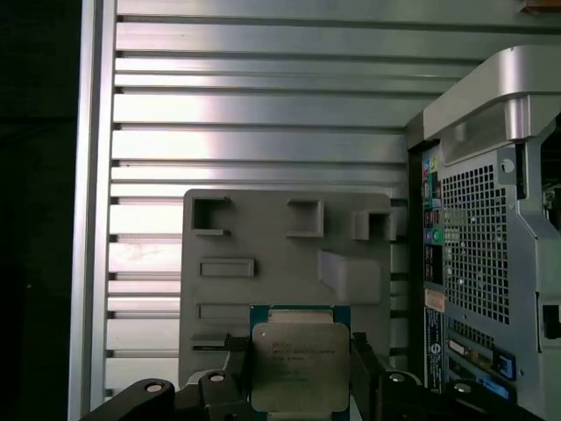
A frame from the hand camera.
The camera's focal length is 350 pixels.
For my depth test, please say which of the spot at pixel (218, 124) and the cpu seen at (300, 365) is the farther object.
the spot at pixel (218, 124)
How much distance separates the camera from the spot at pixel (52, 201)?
47.2 in
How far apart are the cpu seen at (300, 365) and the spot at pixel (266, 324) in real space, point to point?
0.9 in
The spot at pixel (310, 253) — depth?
14.3 in
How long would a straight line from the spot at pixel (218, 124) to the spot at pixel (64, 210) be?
42.2 in
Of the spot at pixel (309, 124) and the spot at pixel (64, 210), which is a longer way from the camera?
the spot at pixel (64, 210)
